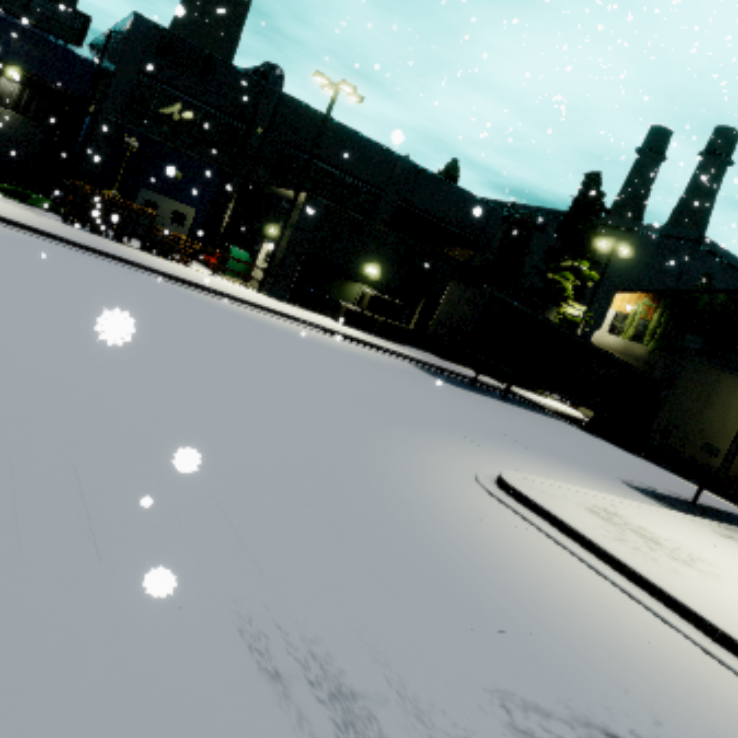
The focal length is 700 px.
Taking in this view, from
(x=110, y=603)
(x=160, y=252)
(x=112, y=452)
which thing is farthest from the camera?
(x=160, y=252)

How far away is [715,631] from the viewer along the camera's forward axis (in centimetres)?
921

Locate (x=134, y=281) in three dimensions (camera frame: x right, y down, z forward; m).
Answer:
(-7.16, -2.71, 21.61)

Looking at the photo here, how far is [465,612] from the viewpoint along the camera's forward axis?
284 inches

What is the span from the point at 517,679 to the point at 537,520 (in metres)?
5.79

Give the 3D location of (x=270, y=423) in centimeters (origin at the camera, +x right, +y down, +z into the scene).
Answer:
(-158, 88, 1146)

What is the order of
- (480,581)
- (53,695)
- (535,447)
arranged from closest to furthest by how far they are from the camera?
(53,695)
(480,581)
(535,447)

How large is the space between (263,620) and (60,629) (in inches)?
61.6

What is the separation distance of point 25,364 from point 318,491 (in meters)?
4.27

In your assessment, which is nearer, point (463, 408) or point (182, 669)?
point (182, 669)

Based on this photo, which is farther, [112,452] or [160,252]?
[160,252]

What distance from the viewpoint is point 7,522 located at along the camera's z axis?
218 inches

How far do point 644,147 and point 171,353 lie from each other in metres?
69.2

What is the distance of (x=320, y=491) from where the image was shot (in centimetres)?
916

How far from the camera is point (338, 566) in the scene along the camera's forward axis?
7.09 m

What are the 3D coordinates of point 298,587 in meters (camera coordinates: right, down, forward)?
(-0.61, 1.93, 6.31)

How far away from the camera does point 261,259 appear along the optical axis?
34076 mm

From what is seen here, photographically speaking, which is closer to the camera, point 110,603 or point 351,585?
point 110,603

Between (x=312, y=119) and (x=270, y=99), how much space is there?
3.23m

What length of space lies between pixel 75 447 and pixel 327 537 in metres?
2.81

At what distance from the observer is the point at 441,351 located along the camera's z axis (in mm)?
36523

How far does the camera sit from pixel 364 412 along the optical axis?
50.8 feet

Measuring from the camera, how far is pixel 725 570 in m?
12.9
